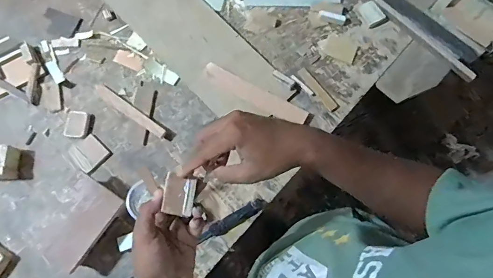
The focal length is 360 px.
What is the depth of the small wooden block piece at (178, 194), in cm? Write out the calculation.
Endpoints: (175, 173), (168, 214)
Real span ≈ 4.8 cm
Apparent span = √((175 - 168)² + (214 - 173)²) = 42 px
Distance from the camera = focal length × real span / apparent span = 360 × 4.8 / 42 = 41.1 cm
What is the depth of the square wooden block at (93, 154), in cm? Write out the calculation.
Endpoints: (77, 141), (101, 165)
Real span ≈ 6.7 cm
Apparent span = √((101 - 77)² + (165 - 141)²) = 34 px
Distance from the camera = focal length × real span / apparent span = 360 × 6.7 / 34 = 70.9 cm
